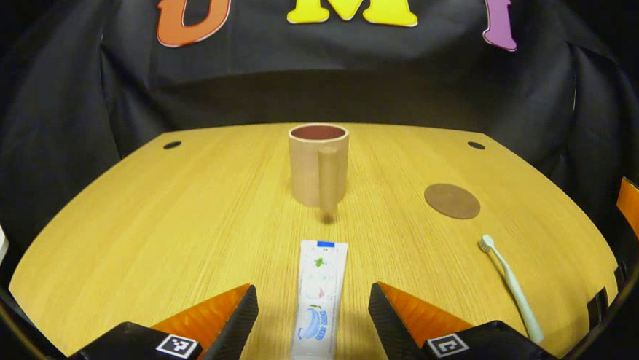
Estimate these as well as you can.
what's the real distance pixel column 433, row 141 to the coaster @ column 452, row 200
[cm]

26.2

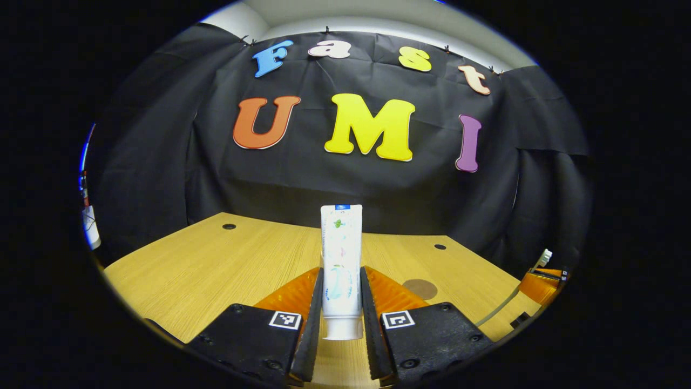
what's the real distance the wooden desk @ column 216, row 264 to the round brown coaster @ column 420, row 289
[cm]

46.2

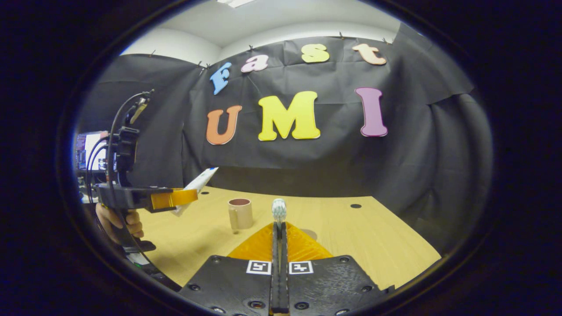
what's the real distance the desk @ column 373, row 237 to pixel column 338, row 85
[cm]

82.5

